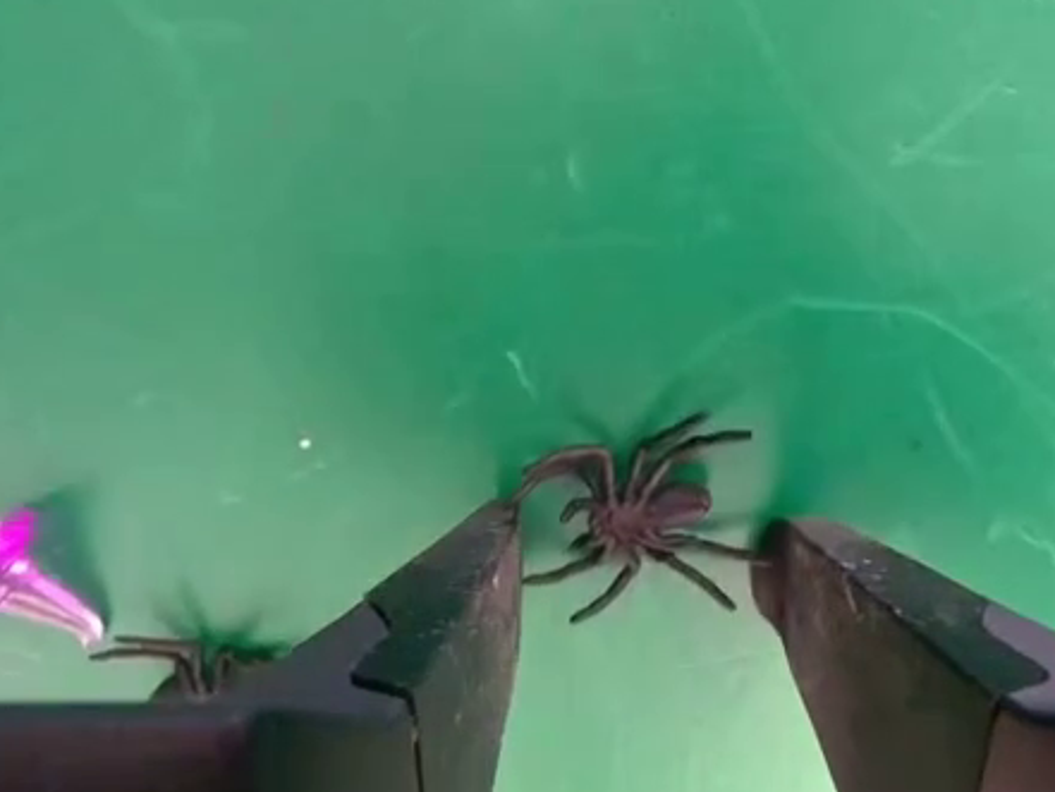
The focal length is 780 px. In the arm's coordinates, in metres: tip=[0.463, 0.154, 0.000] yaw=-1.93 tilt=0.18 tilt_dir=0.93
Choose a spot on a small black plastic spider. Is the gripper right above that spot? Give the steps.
Small black plastic spider: pixel (635, 518)
Spot straight below the gripper: (672, 549)
Gap right in the picture ≈ -0.004 m
Gap up in the picture ≈ 0.006 m
Picture right, in the arm's axes = (cos(yaw), sin(yaw)) = (cos(-1.93), sin(-1.93)) = (-0.352, -0.936)
Picture up, in the arm's axes = (-sin(yaw), cos(yaw)) = (0.936, -0.352)
Move = gap right * picture right + gap up * picture up = -0.004 * (-0.352, -0.936) + 0.006 * (0.936, -0.352) = (0.007, 0.002) m
Target = tip + move = (0.463, 0.154) + (0.007, 0.002) = (0.470, 0.156) m
Length of the move = sqrt(0.007^2 + 0.002^2) = 0.007 m
Lined up (within 0.02 m)? 0.007 < 0.02, so yes
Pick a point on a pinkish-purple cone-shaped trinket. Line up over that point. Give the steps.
Pinkish-purple cone-shaped trinket: pixel (5, 575)
Spot straight below the gripper: (672, 549)
Gap right in the picture ≈ -0.100 m
Gap up in the picture ≈ -0.009 m
Picture right, in the arm's axes = (cos(yaw), sin(yaw)) = (cos(-1.93), sin(-1.93)) = (-0.352, -0.936)
Picture up, in the arm's axes = (-sin(yaw), cos(yaw)) = (0.936, -0.352)
Move = gap right * picture right + gap up * picture up = -0.100 * (-0.352, -0.936) + (-0.009) * (0.936, -0.352) = (0.027, 0.097) m
Target = tip + move = (0.463, 0.154) + (0.027, 0.097) = (0.490, 0.251) m
Length of the move = sqrt(0.027^2 + 0.097^2) = 0.101 m
Lined up already (within 0.02 m)? 0.101 >= 0.02, so no
